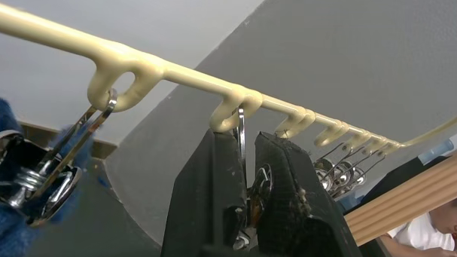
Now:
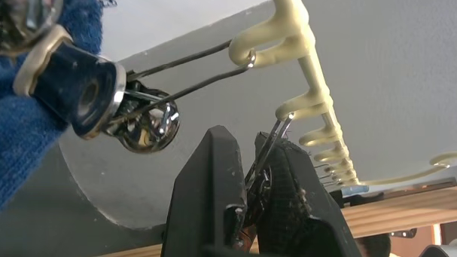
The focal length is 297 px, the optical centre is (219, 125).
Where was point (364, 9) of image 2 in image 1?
out of view
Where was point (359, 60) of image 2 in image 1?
[372, 22]
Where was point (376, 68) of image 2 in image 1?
[394, 23]
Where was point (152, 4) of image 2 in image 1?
[158, 51]
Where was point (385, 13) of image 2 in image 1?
out of view
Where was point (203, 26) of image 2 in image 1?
[211, 51]
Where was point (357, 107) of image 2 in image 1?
[389, 69]
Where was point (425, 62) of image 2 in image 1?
out of view
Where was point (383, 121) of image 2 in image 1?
[424, 72]
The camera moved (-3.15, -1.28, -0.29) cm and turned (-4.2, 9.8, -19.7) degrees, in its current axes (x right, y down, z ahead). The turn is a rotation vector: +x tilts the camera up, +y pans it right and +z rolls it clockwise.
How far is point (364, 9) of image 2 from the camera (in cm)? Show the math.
Match in image 1: out of view, so can't triangulate
Estimated depth ≈ 59.7 cm
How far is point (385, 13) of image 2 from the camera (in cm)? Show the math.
Match in image 1: out of view, so can't triangulate
Estimated depth ≈ 58.3 cm
